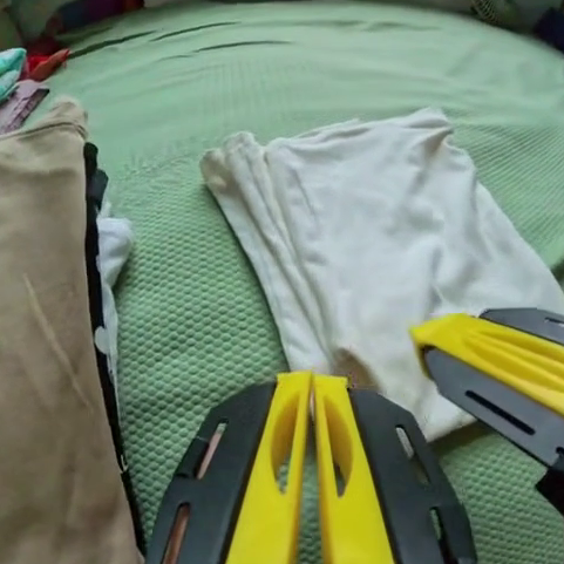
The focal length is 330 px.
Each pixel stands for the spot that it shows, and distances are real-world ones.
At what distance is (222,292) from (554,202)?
0.41 meters

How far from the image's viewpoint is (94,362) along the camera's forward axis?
0.575ft

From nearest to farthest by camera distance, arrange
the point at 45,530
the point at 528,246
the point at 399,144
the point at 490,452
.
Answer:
the point at 45,530 < the point at 490,452 < the point at 528,246 < the point at 399,144

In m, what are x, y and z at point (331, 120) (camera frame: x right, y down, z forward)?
(0.054, -0.201, 0.392)

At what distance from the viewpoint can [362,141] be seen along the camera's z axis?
334mm

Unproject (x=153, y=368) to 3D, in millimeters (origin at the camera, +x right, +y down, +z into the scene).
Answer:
(-96, 58, 228)

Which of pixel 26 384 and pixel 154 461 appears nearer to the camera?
pixel 26 384

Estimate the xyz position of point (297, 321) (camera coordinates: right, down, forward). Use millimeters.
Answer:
(11, 28, 240)

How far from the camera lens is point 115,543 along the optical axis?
0.460ft

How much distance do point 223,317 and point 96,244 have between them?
105 mm

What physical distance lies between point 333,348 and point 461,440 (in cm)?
11.7

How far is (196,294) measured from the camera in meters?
0.26

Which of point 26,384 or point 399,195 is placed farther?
point 399,195

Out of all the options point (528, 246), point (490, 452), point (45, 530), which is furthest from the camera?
point (528, 246)

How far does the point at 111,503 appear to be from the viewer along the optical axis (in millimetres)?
151

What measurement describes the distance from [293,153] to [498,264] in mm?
213

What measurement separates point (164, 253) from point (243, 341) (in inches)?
4.27

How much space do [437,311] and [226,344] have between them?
0.17 metres

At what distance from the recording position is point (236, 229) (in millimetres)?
281

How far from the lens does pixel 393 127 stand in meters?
0.34

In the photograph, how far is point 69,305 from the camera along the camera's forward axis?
17.1 centimetres

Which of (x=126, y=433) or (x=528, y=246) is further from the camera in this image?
(x=528, y=246)

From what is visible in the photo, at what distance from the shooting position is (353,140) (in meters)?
0.34
